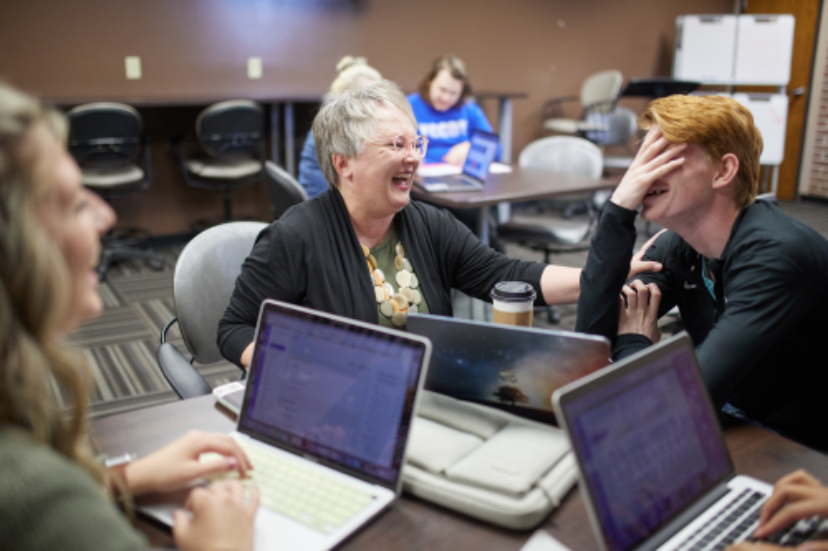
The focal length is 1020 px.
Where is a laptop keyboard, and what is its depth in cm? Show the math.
Pixel: (303, 492)
Opposite edges: (240, 444), (355, 515)
Size in the image = sqrt((355 - 240)^2 + (515 - 444)^2) = 135 px
Real size: about 18.8 cm
Depth = focal length * real size / size in the image = 1020 * 18.8 / 135 = 142.0 cm
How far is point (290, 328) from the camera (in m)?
1.505
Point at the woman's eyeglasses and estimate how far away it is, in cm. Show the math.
Pixel: (408, 144)
Opposite edges: (378, 143), (428, 146)
Size in the image = sqrt((428 - 378)^2 + (146 - 143)^2) = 50 px
Real size: about 9.7 cm
Depth = focal length * real size / size in the image = 1020 * 9.7 / 50 = 197.9 cm
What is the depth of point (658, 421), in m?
1.362
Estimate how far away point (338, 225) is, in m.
1.950
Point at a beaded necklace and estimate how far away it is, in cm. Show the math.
Pixel: (386, 288)
Opposite edges: (361, 244), (404, 323)
Size in the image = sqrt((404 - 361)^2 + (323 - 244)^2) = 90 px
Real size: about 17.2 cm
Depth = focal length * real size / size in the image = 1020 * 17.2 / 90 = 194.9 cm
